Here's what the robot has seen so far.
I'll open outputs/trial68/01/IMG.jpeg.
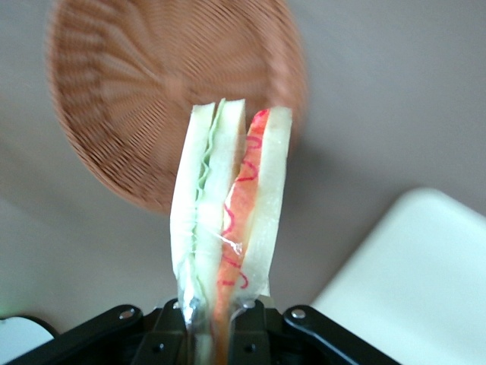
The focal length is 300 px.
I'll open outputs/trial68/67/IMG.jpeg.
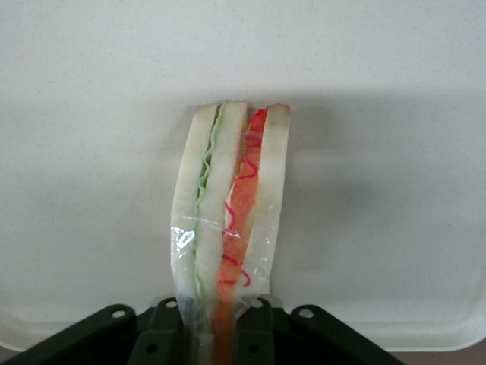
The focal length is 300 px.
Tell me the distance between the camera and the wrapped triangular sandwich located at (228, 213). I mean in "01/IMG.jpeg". About 117 millimeters
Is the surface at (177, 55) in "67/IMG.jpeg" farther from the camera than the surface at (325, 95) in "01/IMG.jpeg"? No
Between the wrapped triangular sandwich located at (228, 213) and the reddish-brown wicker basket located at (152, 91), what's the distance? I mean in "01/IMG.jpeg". About 294 millimeters
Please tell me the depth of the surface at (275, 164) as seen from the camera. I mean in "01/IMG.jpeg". About 124 millimeters
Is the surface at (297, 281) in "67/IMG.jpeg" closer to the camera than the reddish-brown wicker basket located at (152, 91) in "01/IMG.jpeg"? Yes
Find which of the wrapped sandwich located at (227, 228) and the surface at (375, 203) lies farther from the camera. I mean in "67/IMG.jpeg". The surface at (375, 203)
